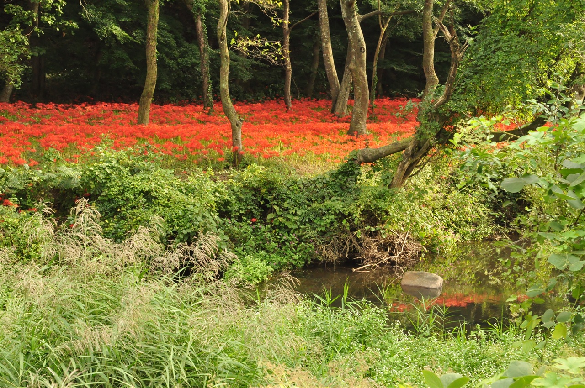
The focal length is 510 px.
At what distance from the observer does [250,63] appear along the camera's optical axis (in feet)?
75.5

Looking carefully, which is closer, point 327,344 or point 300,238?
point 327,344

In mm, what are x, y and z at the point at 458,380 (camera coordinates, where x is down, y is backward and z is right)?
(473, -1286, 421)

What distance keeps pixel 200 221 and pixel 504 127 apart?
273 inches

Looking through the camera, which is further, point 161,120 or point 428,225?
point 161,120

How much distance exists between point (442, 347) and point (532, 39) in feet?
15.9

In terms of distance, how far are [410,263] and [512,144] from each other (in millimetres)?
7751

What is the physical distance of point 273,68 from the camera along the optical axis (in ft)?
84.1

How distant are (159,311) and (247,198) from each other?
5609mm

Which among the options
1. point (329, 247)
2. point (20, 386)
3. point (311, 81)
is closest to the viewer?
point (20, 386)

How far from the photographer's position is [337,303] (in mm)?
8047

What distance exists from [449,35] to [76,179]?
632 centimetres

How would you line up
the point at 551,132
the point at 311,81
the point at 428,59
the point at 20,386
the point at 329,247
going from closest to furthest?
1. the point at 551,132
2. the point at 20,386
3. the point at 329,247
4. the point at 428,59
5. the point at 311,81

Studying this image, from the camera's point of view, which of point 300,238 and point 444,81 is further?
point 444,81

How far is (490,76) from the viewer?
302 inches

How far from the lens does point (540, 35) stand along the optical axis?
7.27m

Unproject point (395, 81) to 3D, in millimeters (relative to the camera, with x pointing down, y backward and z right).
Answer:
(-5929, -26734, 5400)

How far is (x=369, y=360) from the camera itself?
4.91 m

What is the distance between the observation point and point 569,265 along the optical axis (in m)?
2.39

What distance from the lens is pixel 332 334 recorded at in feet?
17.4

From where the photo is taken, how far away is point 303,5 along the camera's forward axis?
2483 cm

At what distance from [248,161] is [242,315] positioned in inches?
254

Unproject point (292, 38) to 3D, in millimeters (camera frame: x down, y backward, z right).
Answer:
(-7850, -25625, -12)
